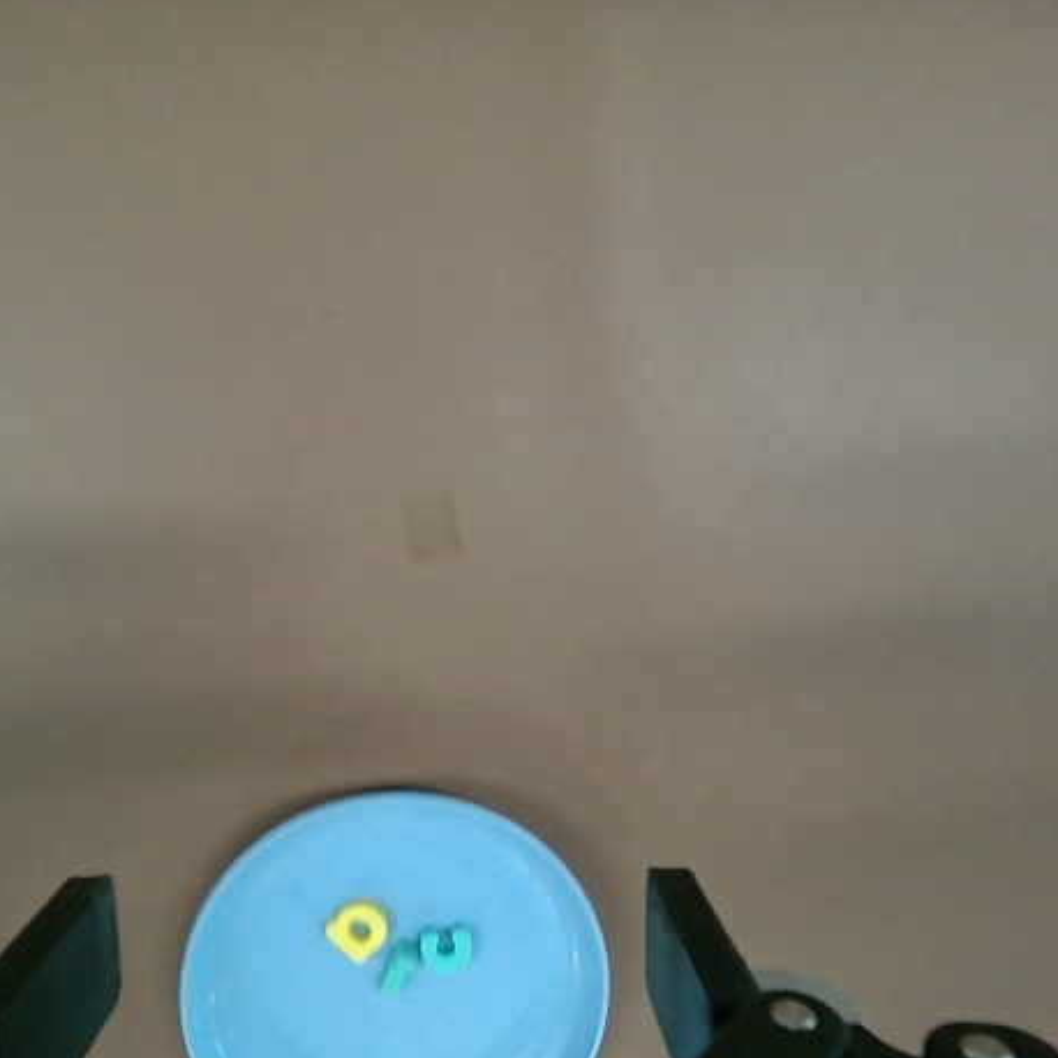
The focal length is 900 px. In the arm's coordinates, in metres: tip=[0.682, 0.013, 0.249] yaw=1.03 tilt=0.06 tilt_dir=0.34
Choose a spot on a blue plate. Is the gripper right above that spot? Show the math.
Blue plate: pixel (285, 1019)
Where the gripper would land: (398, 623)
Error right in the image ≈ -0.059 m
Error up in the image ≈ -0.191 m
Image right, in the arm's axes = (cos(yaw), sin(yaw)) = (cos(1.03), sin(1.03)) = (0.515, 0.857)
Image up, in the arm's axes = (-sin(yaw), cos(yaw)) = (-0.857, 0.515)
Move = error right × image right + error up × image up = -0.059 × (0.515, 0.857) + (-0.191) × (-0.857, 0.515) = (0.133, -0.149) m
Goal = tip + move = (0.682, 0.013) + (0.133, -0.149) = (0.815, -0.136) m
Length of the move = √(0.133² + (-0.149)²) = 0.200 m
Lined up (within 0.02 m)? 0.200 ≥ 0.02, so no
